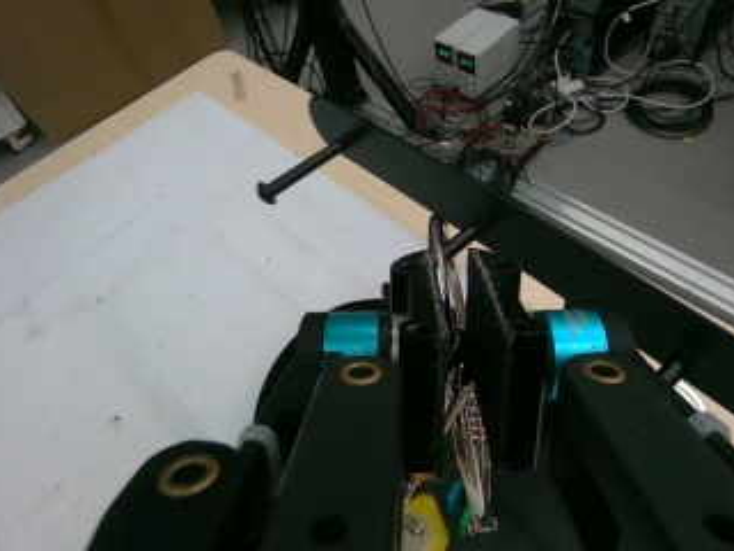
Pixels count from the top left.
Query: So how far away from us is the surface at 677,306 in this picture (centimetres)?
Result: Roughly 11.2 cm
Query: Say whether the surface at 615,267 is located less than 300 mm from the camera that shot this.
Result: Yes
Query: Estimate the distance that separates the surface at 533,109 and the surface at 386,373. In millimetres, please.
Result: Roughly 1521 mm
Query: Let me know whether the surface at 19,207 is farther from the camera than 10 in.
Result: Yes
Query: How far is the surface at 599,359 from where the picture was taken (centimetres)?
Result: Roughly 7.1 cm
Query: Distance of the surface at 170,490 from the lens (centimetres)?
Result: Roughly 5.4 cm
